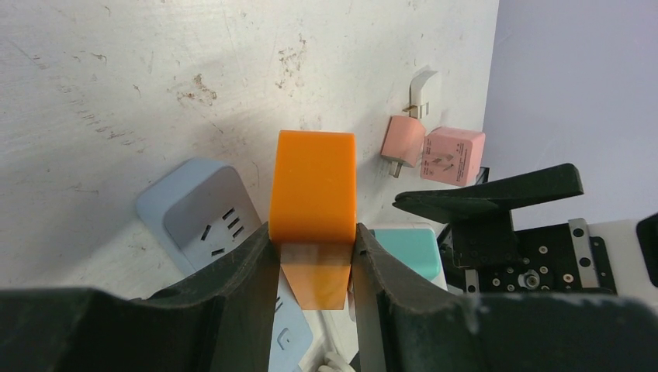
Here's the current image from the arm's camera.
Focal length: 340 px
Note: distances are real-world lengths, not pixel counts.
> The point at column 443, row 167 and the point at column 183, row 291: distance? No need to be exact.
39 centimeters
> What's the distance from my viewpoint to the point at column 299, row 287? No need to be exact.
17 centimeters
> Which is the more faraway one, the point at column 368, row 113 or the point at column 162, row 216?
The point at column 368, row 113
